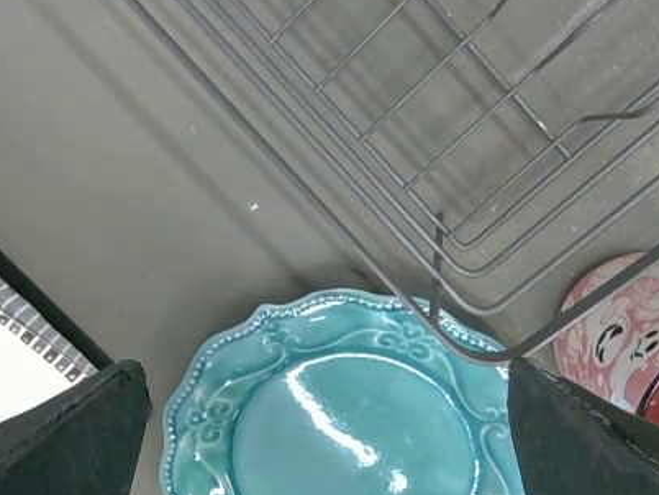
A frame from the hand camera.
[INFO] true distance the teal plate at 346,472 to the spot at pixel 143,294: 14.7 centimetres
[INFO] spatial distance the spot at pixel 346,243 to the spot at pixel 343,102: 6.9 centimetres
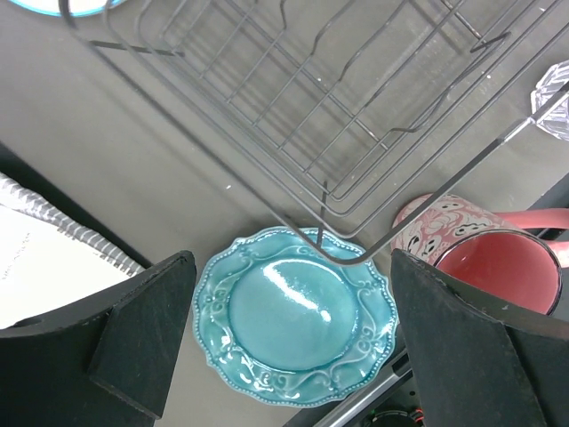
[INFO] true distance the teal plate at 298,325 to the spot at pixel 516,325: 31.0 centimetres
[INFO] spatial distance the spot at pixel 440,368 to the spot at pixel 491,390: 2.6 centimetres
